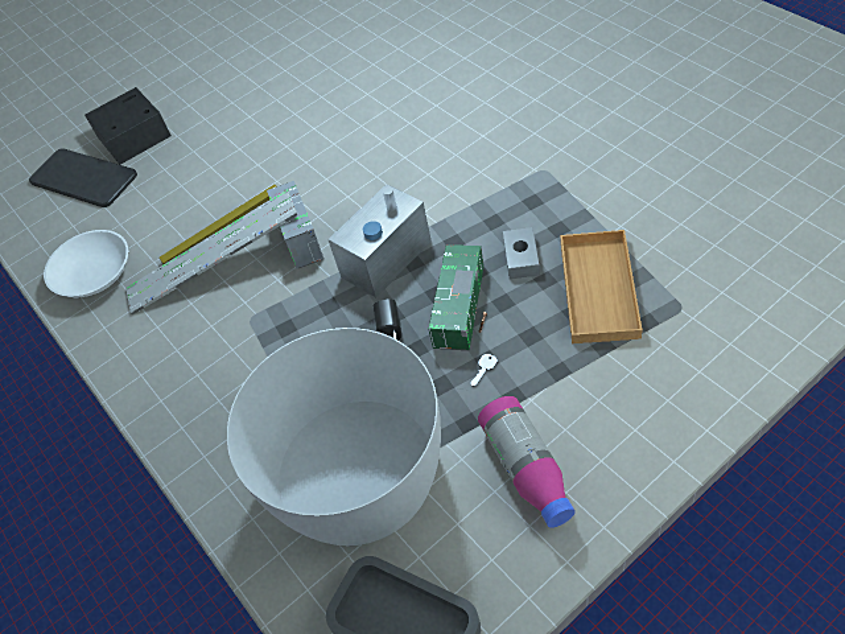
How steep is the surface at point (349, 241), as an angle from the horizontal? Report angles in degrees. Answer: 1
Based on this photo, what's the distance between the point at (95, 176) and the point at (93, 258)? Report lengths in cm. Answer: 16.3
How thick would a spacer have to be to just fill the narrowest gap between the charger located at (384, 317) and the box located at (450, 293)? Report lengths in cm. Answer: 3.7
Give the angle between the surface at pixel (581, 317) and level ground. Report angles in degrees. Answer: 0
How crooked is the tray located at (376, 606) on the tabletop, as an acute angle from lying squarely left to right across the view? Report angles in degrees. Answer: 28
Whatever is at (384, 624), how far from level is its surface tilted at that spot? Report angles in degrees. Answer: 0
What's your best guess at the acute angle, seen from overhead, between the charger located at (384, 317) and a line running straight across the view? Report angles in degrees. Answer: 82
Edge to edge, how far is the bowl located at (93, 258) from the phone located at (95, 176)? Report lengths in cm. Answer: 7.4
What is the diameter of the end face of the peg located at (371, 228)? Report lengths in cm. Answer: 2.2
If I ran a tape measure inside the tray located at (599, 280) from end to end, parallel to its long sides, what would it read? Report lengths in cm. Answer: 14.6
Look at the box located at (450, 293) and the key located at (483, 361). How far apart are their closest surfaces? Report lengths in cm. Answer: 1.8
